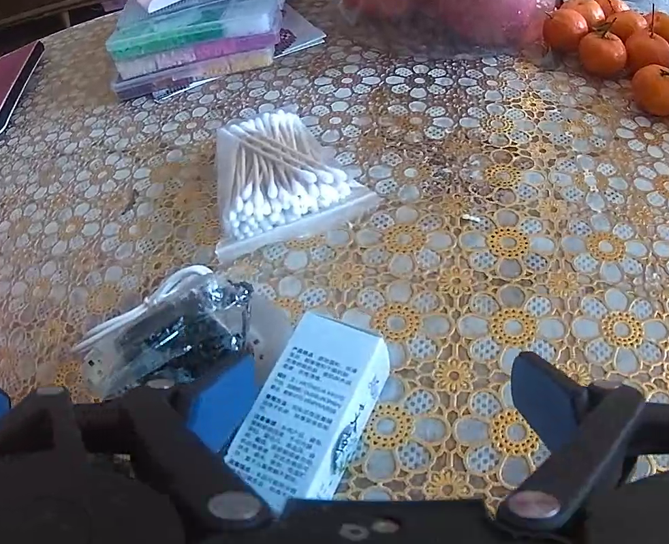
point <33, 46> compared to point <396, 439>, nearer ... Point <396, 439>
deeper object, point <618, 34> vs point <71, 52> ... Point <71, 52>
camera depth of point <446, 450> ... 17.6 centimeters
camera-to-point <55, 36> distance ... 49.2 centimeters
